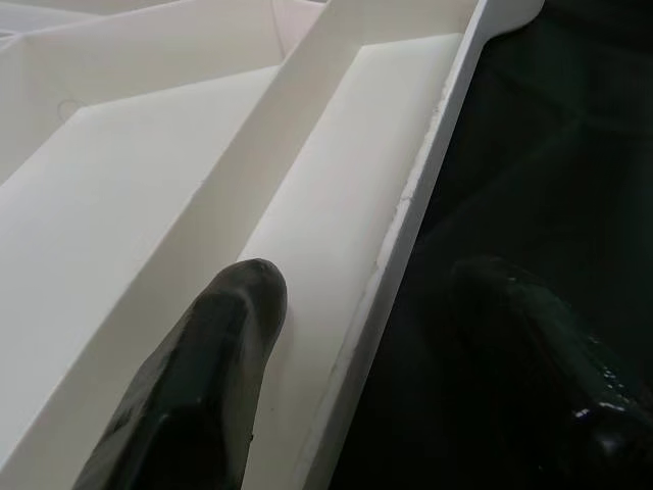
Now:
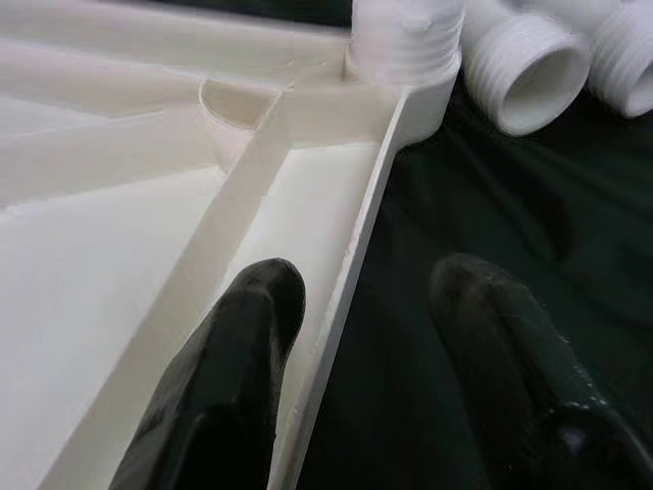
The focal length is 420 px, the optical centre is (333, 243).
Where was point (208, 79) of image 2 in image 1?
out of view
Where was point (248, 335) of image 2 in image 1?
on the gripper
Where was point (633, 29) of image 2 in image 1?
out of view
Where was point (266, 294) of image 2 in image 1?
on the gripper
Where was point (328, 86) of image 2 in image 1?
out of view
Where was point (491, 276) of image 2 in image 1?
on the gripper
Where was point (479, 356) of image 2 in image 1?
on the gripper
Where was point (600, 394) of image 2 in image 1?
on the gripper
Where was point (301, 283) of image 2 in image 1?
on the gripper
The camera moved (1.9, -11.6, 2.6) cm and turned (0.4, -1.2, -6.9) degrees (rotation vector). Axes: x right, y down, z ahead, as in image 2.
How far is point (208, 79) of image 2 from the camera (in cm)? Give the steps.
Match in image 1: out of view, so can't triangulate
Estimated depth ≈ 21.3 cm
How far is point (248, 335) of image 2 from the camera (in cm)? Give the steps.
Match in image 1: it moves with the camera, so can't triangulate
Estimated depth ≈ 6.7 cm
